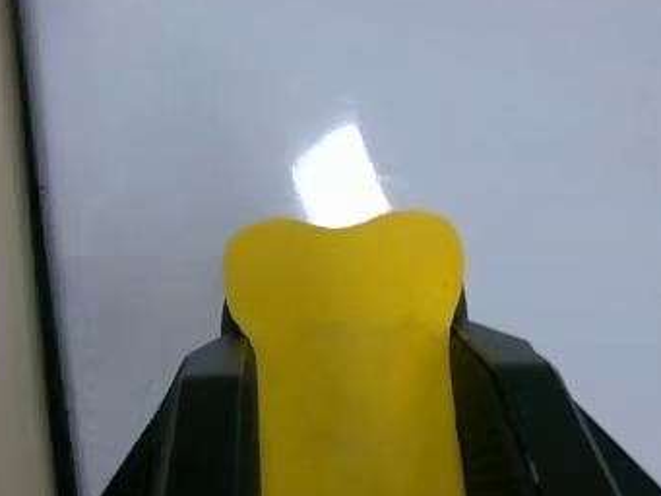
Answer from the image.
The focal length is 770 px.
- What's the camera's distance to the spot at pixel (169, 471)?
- ~6.5 cm.
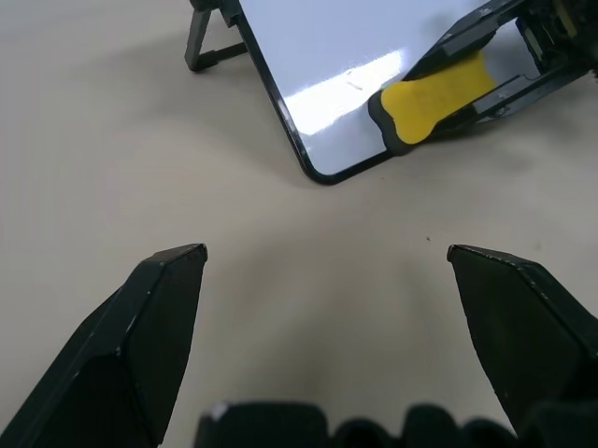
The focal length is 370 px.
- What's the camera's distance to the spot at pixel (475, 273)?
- ~9.1 cm.
